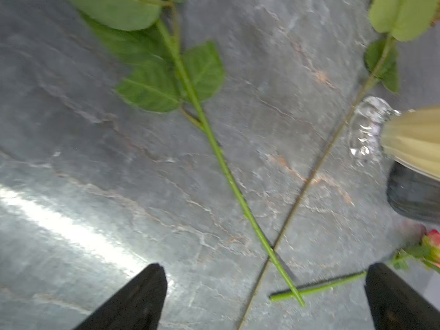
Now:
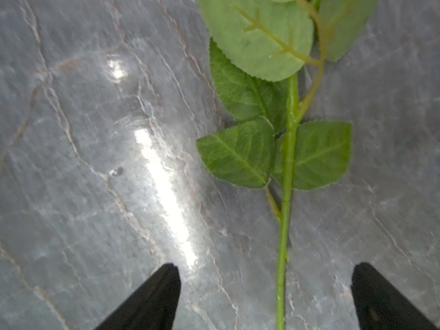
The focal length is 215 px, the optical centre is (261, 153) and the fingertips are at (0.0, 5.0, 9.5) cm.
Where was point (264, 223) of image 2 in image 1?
[195, 138]
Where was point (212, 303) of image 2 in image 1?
[191, 216]
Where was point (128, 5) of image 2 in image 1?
out of view
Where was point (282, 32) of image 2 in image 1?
out of view
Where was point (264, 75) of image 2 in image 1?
[137, 26]
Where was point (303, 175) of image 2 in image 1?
[201, 89]
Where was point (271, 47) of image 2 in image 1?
[132, 4]
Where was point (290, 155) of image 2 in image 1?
[186, 78]
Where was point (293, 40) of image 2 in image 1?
out of view
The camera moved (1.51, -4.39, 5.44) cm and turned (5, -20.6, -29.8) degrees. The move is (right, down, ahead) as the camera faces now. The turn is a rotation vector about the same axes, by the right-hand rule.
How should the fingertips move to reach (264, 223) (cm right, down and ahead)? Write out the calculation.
Same point in image 1: (195, 138)
Lens distortion: small
Without the rotation = (195, 138) rotated by (-5, 20.6, 29.8) degrees = (282, 146)
Parallax in y = 146 - 223 = -77 px
Pixels from centre = 146 - 153 = -7 px
Depth = (focal length · move down - pixels from centre · move ahead) / parallax = (215 · (-4.39) - (-7) · 5.44) / (-77) = (-943.85 - (-38.08)) / (-77) = -905.77 / (-77) = 11.8 cm
Right of the camera ≈ 0.1 cm
Down from the camera ≈ 3.6 cm
From the fingertips = (right, down, depth) - fingertips = (0.1, 3.6, 11.8) - (0.0, 5.0, 9.5) = (0.1, -1.4, 2.3) cm
If I closed now, would that point be between the fingertips? no
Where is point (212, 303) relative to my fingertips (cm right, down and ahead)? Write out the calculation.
Same point in image 1: (191, 216)
Lens distortion: small
Without the rotation = (191, 216) rotated by (-5, 20.6, 29.8) degrees = (241, 209)
Parallax in y = 209 - 303 = -94 px
Pixels from centre = 209 - 153 = 56 px
Depth = (focal length · move down - pixels from centre · move ahead) / parallax = (215 · (-4.39) - 56 · 5.44) / (-94) = (-943.85 - 304.64) / (-94) = -1248.49 / (-94) = 13.3 cm
Right of the camera ≈ -3.0 cm
Down from the camera ≈ 8.8 cm
From the fingertips = (right, down, depth) - fingertips = (-3.0, 8.8, 13.3) - (0.0, 5.0, 9.5) = (-3.0, 3.8, 3.8) cm
If I closed now, would that point be between the fingertips? no
